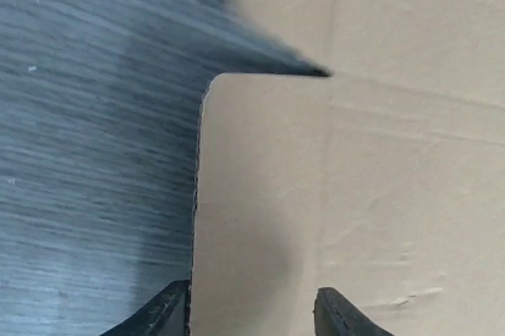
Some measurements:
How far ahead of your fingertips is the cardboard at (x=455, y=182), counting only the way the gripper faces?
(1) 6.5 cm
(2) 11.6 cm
1
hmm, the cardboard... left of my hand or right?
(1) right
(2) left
1
